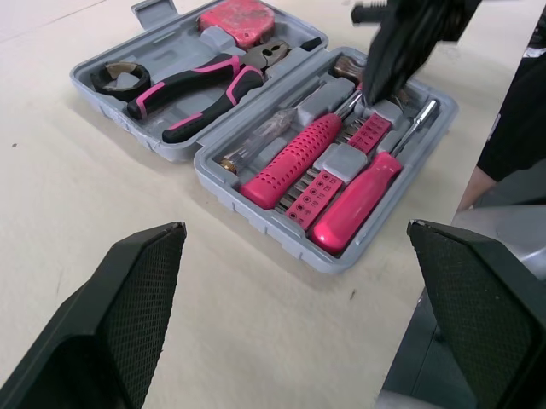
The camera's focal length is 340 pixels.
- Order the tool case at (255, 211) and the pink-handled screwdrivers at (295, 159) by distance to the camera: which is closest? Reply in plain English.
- In the comparison between the tool case at (255, 211) and the pink-handled screwdrivers at (295, 159), the closer to the camera is the tool case.
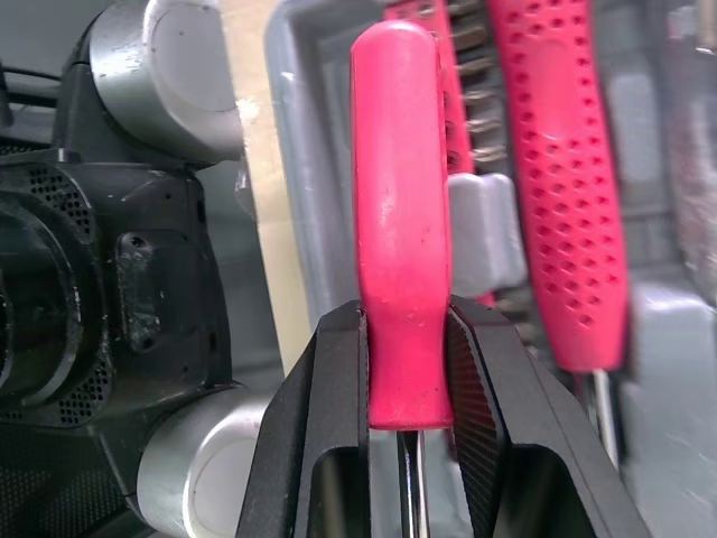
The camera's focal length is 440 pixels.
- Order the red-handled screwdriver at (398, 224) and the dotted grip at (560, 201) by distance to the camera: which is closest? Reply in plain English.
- In the comparison between the red-handled screwdriver at (398, 224) and the dotted grip at (560, 201), the closer to the camera is the red-handled screwdriver.
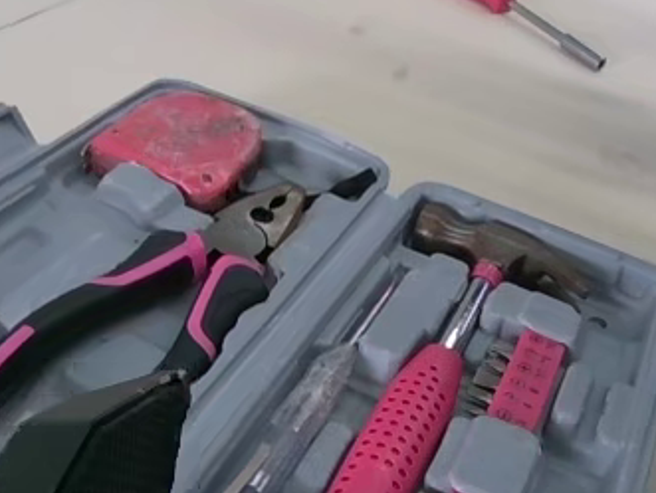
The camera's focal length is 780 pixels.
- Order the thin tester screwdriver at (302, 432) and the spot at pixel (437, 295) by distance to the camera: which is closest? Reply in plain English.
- In the comparison between the thin tester screwdriver at (302, 432) and the spot at pixel (437, 295), the closer to the camera is the thin tester screwdriver at (302, 432).
